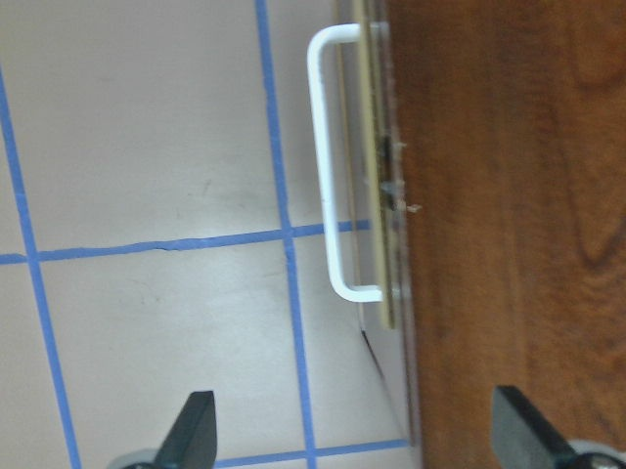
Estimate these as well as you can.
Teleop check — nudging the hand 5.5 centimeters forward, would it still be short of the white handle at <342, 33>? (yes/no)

Yes

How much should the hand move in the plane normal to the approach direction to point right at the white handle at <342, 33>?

Right by 0.2 centimeters and up by 16.2 centimeters

